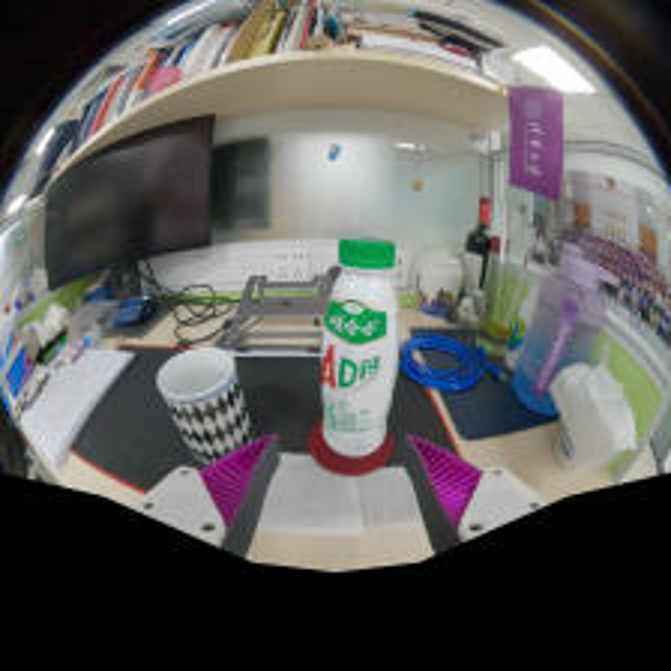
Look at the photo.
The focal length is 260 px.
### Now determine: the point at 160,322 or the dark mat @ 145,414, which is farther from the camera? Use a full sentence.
Of the point at 160,322 and the dark mat @ 145,414, the more remote from the camera is the point at 160,322.

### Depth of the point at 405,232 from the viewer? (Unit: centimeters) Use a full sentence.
From where the picture was taken, the point at 405,232 is about 58.6 cm away.

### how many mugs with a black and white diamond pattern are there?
there's just one.

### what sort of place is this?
a cluttered office desk or cubicle

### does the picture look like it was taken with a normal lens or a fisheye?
a fisheye, with curved, dark edges

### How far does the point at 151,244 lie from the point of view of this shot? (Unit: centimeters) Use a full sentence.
The z-distance from the camera to the point at 151,244 is 45.9 cm.

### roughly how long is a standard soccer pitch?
about 105 metres

